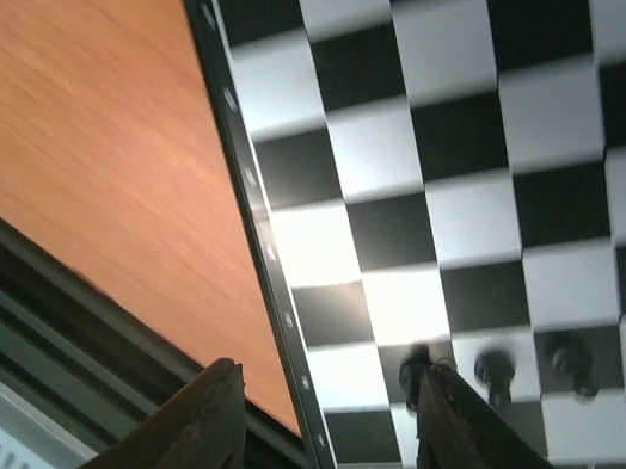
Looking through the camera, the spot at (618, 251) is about 166 millimetres away.
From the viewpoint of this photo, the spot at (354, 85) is 172 millimetres away.
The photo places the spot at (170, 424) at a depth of 67 millimetres.
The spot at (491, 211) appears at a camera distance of 173 millimetres.
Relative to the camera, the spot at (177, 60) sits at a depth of 201 millimetres.
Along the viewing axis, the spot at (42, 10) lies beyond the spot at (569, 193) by 45 millimetres.
